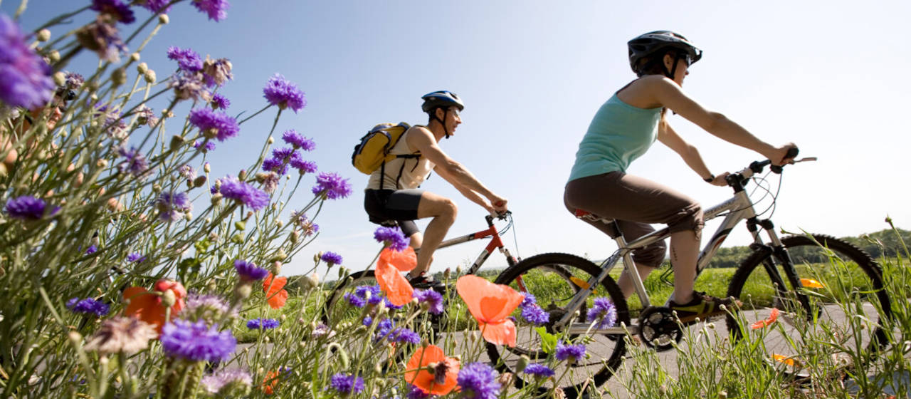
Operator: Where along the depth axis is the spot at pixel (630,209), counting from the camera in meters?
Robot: 2.37m
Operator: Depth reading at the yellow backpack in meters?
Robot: 3.03m
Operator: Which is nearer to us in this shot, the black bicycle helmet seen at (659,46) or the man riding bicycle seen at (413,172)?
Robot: The black bicycle helmet
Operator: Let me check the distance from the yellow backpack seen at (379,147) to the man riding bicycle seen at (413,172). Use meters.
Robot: 0.25m
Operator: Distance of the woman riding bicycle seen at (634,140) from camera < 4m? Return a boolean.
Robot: True
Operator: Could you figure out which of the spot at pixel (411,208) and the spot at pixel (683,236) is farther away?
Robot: The spot at pixel (411,208)
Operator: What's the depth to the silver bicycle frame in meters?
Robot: 2.58m
